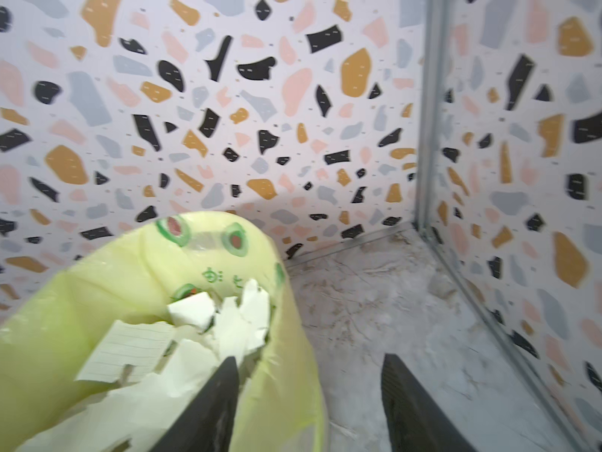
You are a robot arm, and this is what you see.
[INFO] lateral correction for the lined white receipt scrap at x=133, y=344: Left
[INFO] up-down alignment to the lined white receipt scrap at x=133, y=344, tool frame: Down by 5.6 in
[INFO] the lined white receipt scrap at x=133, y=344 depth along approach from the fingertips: 5.0 in
